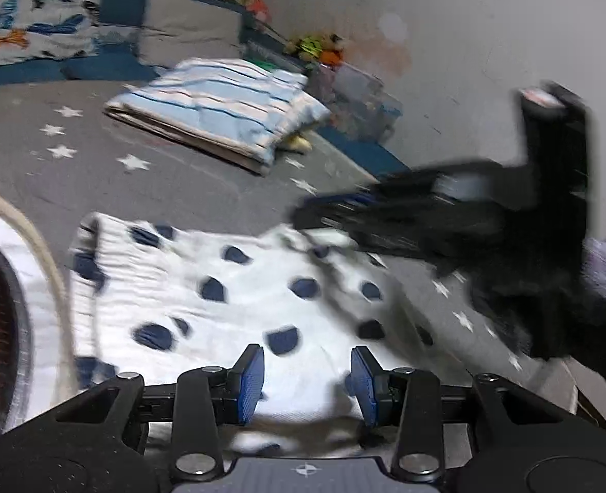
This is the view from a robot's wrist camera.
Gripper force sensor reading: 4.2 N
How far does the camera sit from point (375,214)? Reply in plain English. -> Relative to the camera, point (375,214) sits at a depth of 21.7 cm.
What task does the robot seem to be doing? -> It seems to be handling a piece of cloth, perhaps to fold or straighten it.
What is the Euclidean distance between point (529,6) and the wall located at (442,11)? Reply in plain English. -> The distance separating point (529,6) and the wall located at (442,11) is roughly 45.5 cm.
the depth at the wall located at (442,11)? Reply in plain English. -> The distance from the camera to the wall located at (442,11) is 156.7 cm.
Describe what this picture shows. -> Two black robot grippers, one of them blurry, are at a white cloth with dark spots on a grey star-patterned surface, with a striped bundle of fabric and a pale wall behind.
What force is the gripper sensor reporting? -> 4.2 N
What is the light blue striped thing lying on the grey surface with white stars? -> It looks like a folded piece of bedding or a pillow with stripes.
